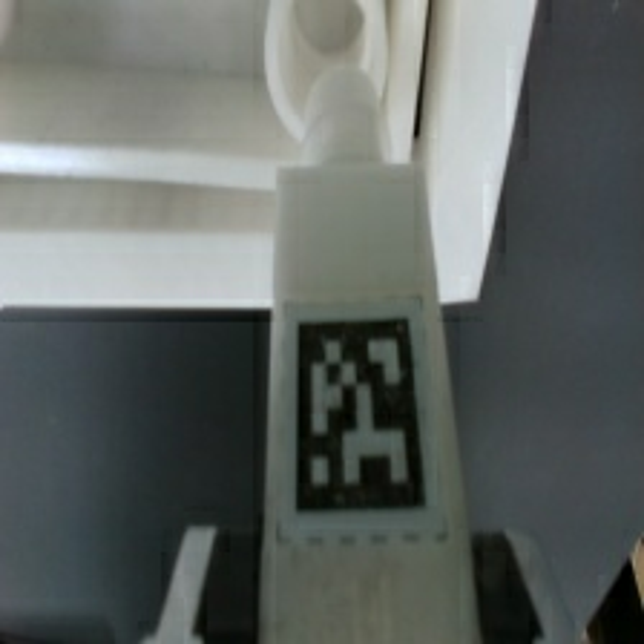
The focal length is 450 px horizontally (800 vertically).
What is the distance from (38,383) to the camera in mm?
235

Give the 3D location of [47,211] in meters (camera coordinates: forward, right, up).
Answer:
(0.153, -0.094, 0.020)

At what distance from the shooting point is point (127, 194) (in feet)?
0.503

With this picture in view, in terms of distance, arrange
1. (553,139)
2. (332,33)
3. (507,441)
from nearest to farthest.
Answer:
1. (332,33)
2. (553,139)
3. (507,441)

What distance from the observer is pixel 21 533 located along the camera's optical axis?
0.302m

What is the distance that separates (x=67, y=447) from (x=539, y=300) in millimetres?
252

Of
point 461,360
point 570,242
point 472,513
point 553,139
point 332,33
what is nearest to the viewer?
point 332,33

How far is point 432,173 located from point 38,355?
19.8 centimetres

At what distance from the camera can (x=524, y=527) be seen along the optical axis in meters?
0.288

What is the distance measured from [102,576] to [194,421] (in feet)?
0.464

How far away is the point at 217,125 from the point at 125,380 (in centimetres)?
12.3

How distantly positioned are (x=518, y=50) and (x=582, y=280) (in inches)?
4.05

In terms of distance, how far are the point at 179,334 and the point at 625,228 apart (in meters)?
0.196

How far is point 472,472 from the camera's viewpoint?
0.860ft

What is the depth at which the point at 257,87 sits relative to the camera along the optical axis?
15.3cm

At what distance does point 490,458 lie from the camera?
25.6 cm

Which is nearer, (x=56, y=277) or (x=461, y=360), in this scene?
(x=56, y=277)

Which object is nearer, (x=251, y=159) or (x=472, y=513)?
(x=251, y=159)

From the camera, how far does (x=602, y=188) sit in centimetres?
17.7

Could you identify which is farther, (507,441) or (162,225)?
(507,441)

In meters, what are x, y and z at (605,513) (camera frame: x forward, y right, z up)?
(0.280, 0.171, -0.068)

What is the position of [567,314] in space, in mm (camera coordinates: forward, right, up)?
(206, 109, 1)

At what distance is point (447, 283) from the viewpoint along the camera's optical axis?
0.158 metres
